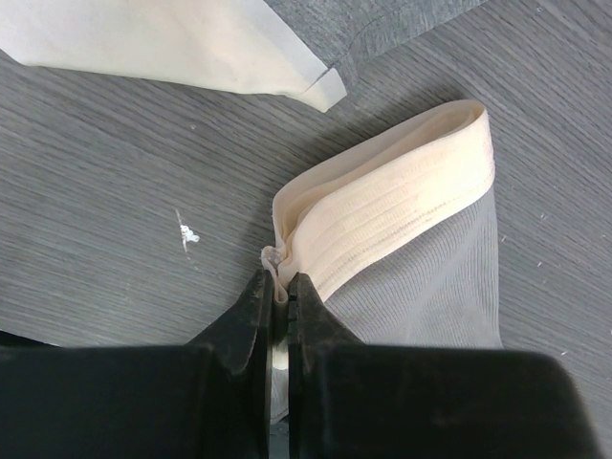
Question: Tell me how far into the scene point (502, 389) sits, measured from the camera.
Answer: It's about 3.3 centimetres away.

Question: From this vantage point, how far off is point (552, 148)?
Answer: I'd say 20.4 centimetres.

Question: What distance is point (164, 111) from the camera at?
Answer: Close to 16.4 centimetres.

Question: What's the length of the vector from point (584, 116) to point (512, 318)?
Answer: That's roughly 12.9 centimetres.

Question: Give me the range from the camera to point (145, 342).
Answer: Looks like 22.8 centimetres.

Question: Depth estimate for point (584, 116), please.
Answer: About 19.7 centimetres.

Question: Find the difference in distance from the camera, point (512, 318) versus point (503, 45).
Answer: Point (512, 318) is 9.3 centimetres farther back.

